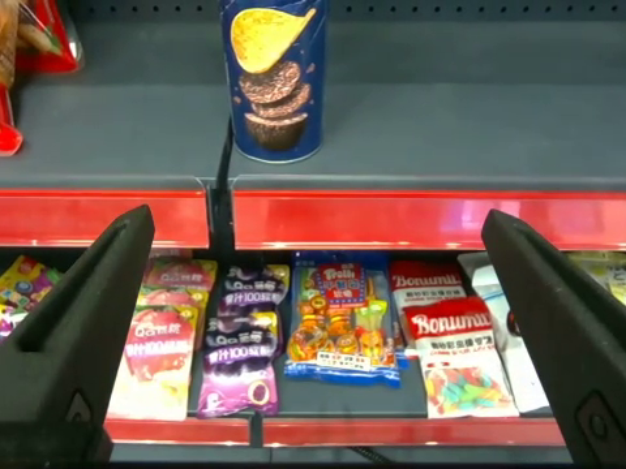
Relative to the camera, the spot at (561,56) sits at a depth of 0.436 m.
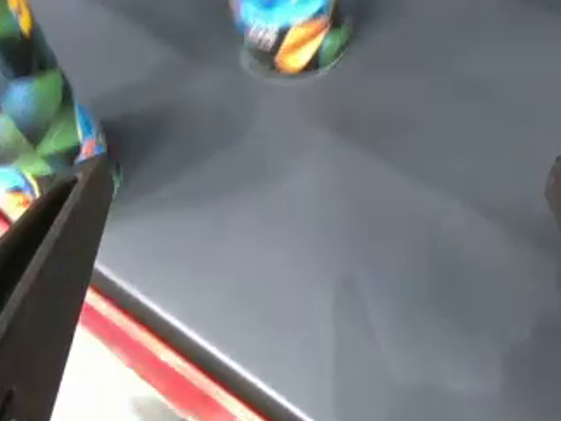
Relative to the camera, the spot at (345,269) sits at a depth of 0.284 m.
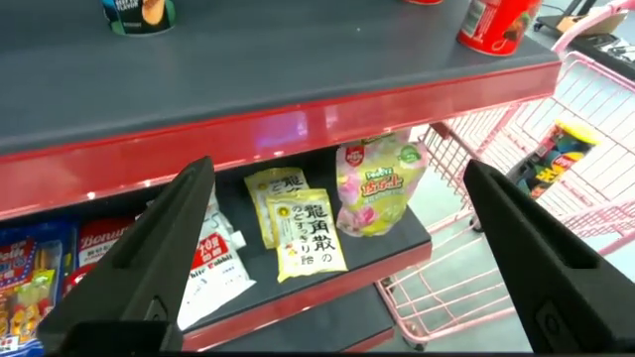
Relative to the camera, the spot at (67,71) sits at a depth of 0.271 m.
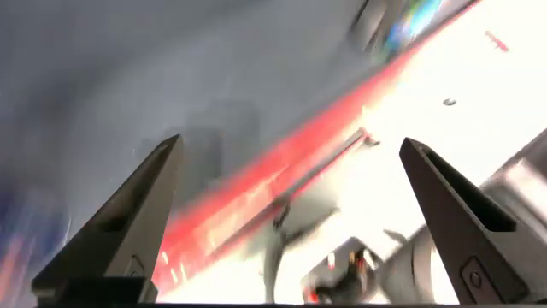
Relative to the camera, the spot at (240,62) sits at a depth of 0.279 m.
